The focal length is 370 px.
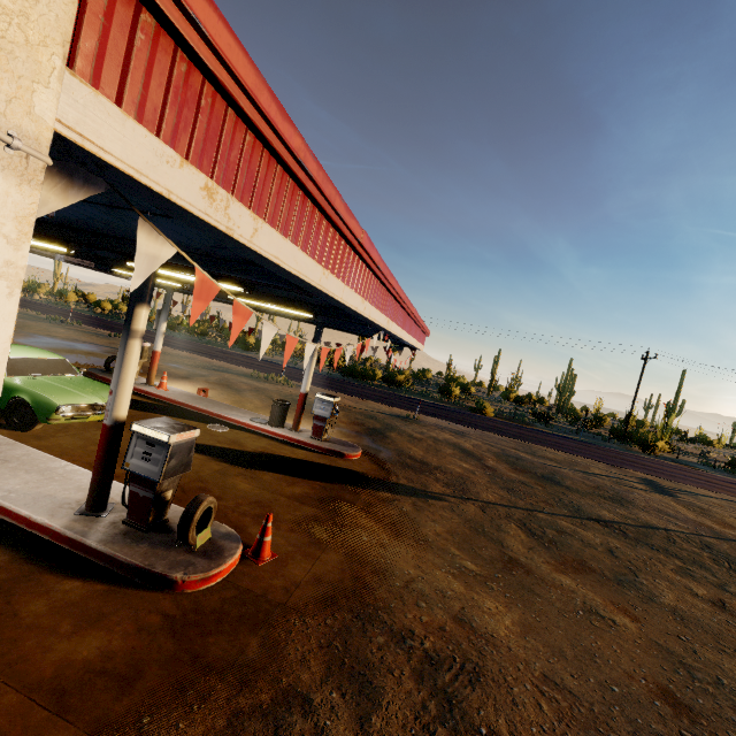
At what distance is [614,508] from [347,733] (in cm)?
1256

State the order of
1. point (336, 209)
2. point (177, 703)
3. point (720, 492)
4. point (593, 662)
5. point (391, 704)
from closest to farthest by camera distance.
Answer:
1. point (336, 209)
2. point (177, 703)
3. point (391, 704)
4. point (593, 662)
5. point (720, 492)

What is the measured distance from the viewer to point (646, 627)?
635cm

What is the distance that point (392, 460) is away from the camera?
42.1 ft

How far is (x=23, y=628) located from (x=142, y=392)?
433 inches

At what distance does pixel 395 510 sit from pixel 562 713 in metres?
4.88

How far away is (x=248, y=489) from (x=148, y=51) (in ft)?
25.8

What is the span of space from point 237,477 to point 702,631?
30.9 ft

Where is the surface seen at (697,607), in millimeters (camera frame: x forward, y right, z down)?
(7332, 6564, 4777)

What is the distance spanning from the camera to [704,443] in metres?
54.9

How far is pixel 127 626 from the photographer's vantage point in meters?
4.03

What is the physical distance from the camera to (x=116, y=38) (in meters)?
1.30

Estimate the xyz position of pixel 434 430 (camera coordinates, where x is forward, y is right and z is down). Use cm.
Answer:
(1856, 334, 316)

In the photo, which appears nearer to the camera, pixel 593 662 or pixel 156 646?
pixel 156 646

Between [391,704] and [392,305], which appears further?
[392,305]

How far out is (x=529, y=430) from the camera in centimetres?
2652

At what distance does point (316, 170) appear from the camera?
267 cm

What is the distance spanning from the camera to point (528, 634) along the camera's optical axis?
217 inches

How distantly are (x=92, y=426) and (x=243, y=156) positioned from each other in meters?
10.00

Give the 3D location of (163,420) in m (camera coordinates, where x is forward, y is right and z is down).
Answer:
(5.73, -3.18, 0.81)

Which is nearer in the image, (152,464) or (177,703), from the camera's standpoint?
(177,703)

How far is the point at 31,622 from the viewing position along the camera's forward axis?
3799 millimetres

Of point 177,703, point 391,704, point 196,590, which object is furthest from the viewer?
point 196,590
